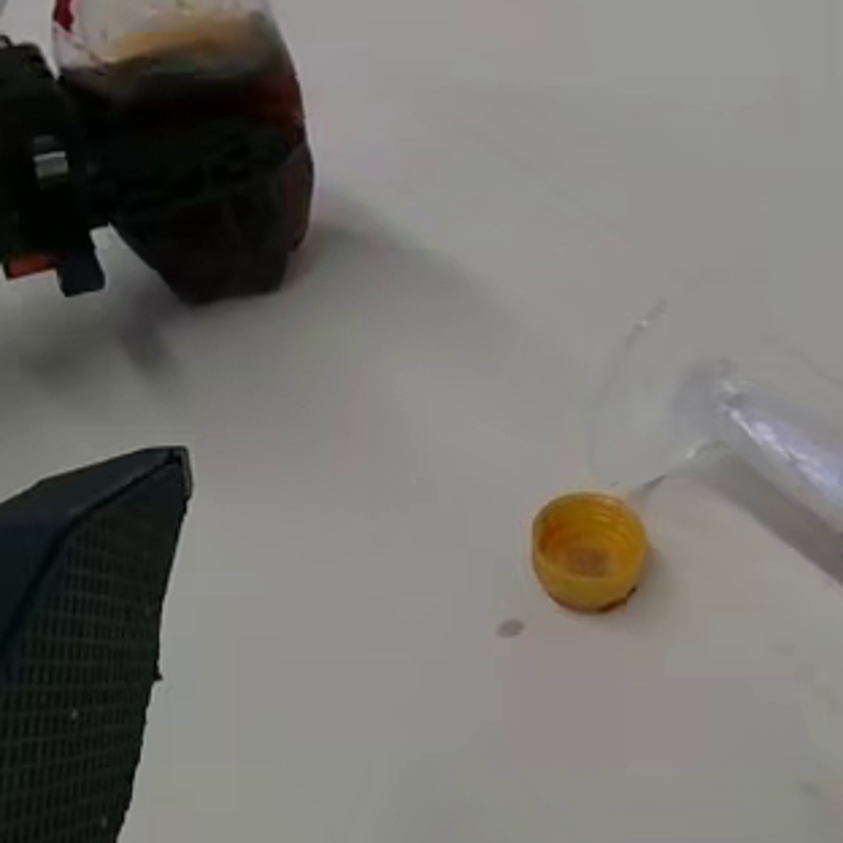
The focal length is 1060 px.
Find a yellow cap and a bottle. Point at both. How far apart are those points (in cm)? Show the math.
Yellow cap: pixel (590, 539), depth ≈ 28.1 cm
Bottle: pixel (174, 66), depth ≈ 31.1 cm
Gap in the image plane ≈ 18.0 cm
Depth gap = 31.1 - 28.1 = 3.0 cm
Distance = √(gap in the image plane² + depth gap²) = √(18.0² + 3.0²) = 18.2 cm
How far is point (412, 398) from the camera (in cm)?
33.3
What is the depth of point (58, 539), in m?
0.07
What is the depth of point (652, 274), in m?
0.37
